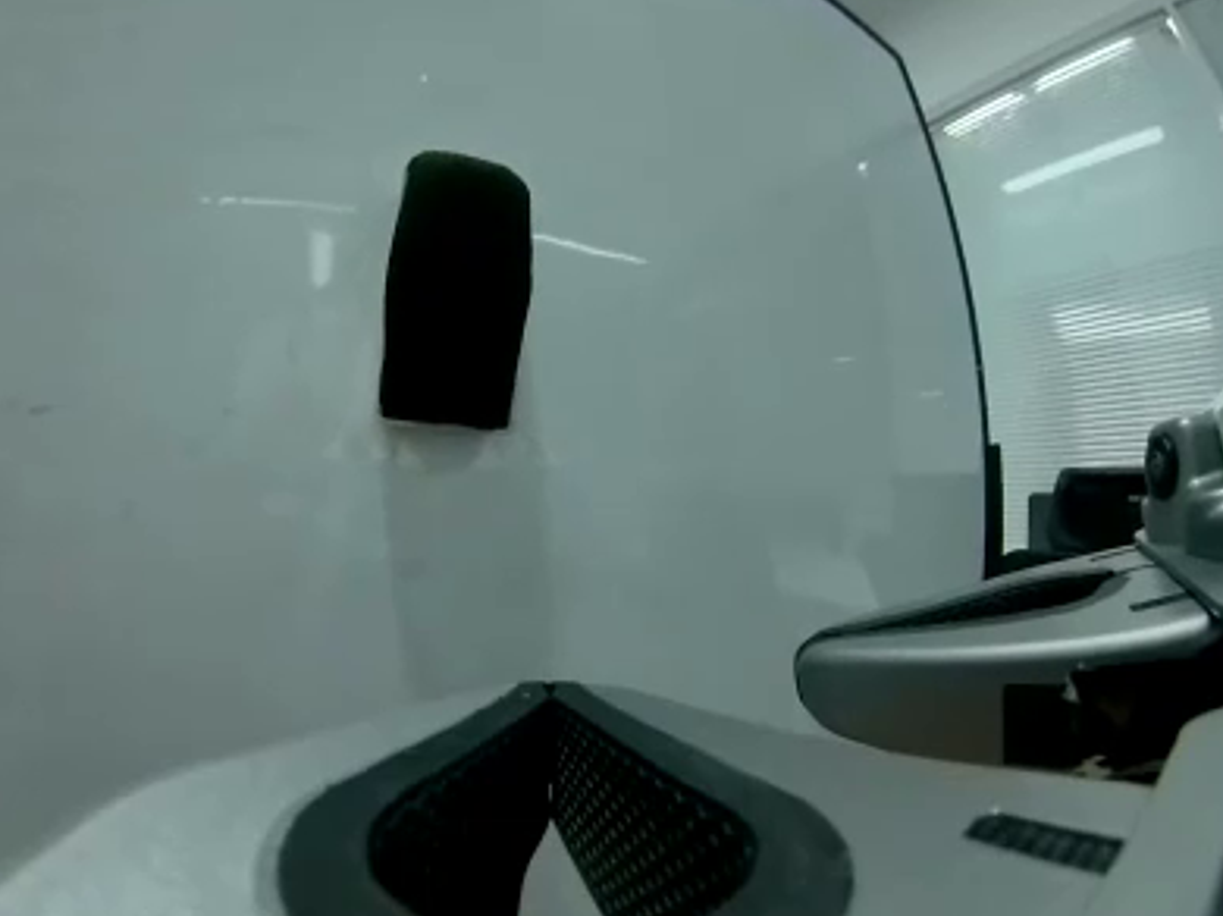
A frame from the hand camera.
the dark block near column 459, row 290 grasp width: 6cm
